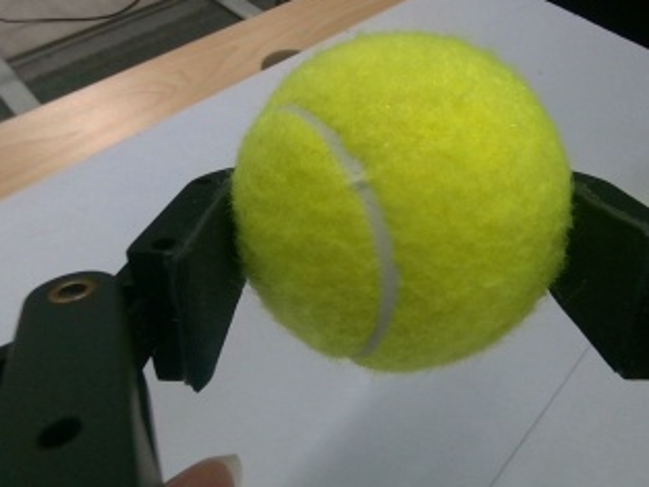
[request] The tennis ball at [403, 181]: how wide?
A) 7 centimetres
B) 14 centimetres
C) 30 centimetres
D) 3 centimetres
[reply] A) 7 centimetres
